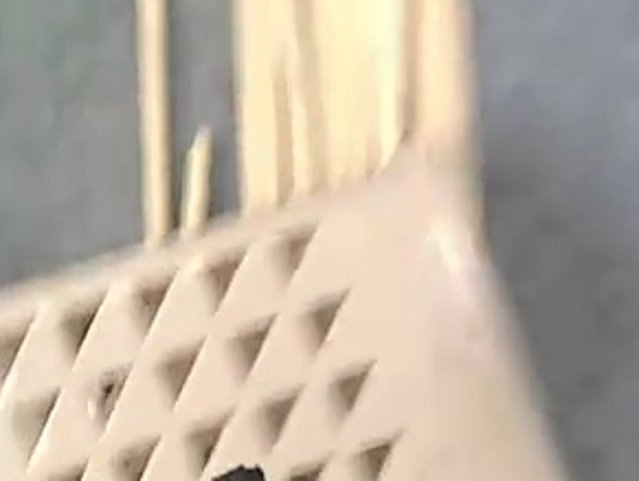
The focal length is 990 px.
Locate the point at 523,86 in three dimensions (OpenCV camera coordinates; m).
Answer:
(0.058, -0.043, 0.286)

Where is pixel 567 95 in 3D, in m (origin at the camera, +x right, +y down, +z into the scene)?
(0.071, -0.041, 0.287)

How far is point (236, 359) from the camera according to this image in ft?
0.701

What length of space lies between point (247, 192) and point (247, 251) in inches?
2.56

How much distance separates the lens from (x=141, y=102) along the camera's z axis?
283 mm

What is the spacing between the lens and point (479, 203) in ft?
0.929

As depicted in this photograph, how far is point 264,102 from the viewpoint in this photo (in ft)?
0.920

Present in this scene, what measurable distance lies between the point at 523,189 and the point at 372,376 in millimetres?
96

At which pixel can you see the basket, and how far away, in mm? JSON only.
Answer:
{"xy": [348, 361], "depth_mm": 213}

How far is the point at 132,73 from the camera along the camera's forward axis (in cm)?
28.4

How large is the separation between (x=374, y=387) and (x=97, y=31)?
0.136 m

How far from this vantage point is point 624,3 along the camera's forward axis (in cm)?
28.9

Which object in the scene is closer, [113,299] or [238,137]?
[113,299]

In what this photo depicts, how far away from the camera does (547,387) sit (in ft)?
0.920

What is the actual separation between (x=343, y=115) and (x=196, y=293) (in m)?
0.086

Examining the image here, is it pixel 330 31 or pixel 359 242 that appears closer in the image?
pixel 359 242

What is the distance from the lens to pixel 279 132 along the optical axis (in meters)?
0.280
